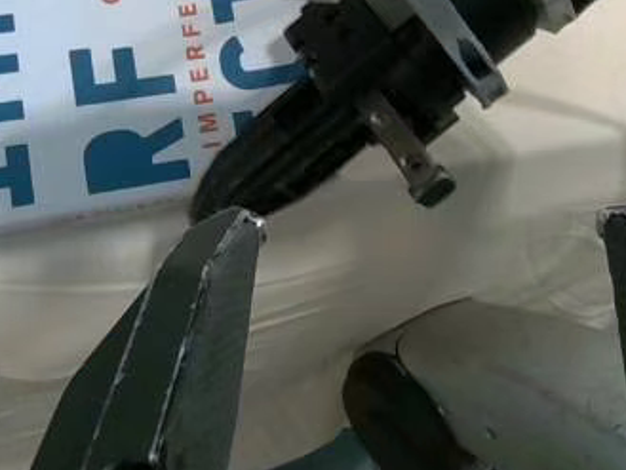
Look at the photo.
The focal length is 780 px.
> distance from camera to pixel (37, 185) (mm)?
Somewhere near 301 mm.
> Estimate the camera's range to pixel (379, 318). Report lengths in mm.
About 380 mm.
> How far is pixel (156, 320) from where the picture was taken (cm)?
About 8.4 cm.
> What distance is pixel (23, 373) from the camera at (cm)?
I'd say 31.2 cm.
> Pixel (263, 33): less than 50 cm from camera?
yes
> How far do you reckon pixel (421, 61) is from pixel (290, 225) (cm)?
Approximately 9.8 cm.
